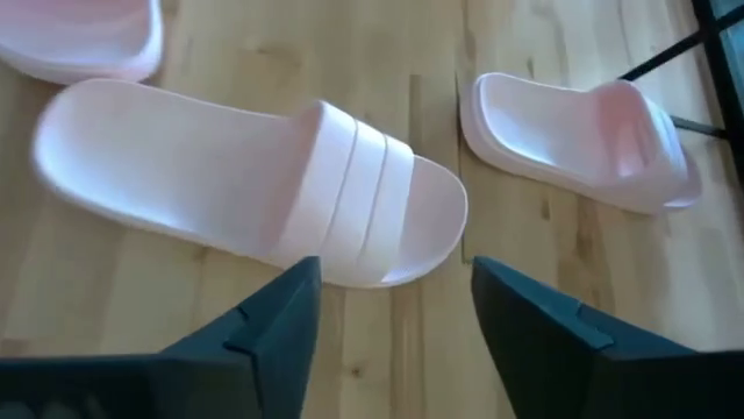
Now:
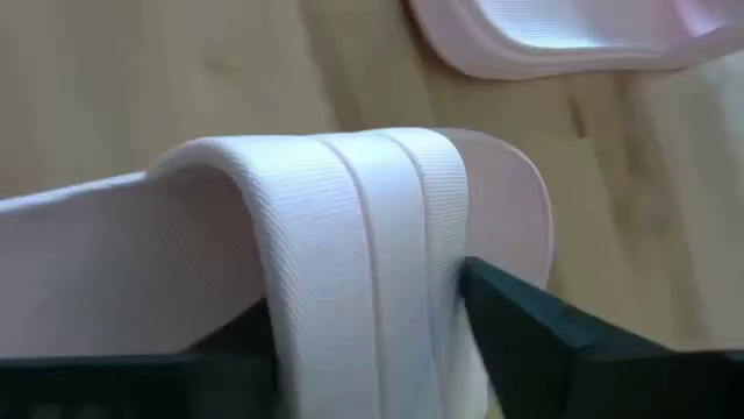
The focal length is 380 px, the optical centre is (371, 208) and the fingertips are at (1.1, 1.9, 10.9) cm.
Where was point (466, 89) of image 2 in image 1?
[477, 164]
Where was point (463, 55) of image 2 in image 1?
[476, 144]
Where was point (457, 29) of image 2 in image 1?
[477, 131]
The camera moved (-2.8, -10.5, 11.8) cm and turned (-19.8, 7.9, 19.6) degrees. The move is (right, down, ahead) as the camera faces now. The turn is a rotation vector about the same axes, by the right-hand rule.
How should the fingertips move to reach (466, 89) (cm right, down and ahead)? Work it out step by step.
Match in image 1: (477, 164)
Lens distortion: small
Without the rotation = (477, 164) rotated by (19.8, -7.9, -19.6) degrees = (386, -4)
Disparity in y = -4 - 89 = -93 px
Pixels from centre = -4 - 208 = -212 px
Depth = (focal length · move down - pixels from centre · move ahead) / disparity = (380 · (-10.5) - (-212) · 11.8) / (-93) = (-3990 - (-2501.6)) / (-93) = -1488.4 / (-93) = 16.0 cm
Right of the camera = (x - centre x) · depth / focal length = (466 - 371) · 16.0 / 380 = 4.0 cm
Down from the camera = (y - centre y) · depth / focal length = (89 - 208) · 16.0 / 380 = -5.0 cm
From the fingertips = (right, down, depth) - fingertips = (4.0, -5.0, 16.0) - (1.1, 1.9, 10.9) = (2.9, -6.9, 5.1) cm
Between the fingers? no
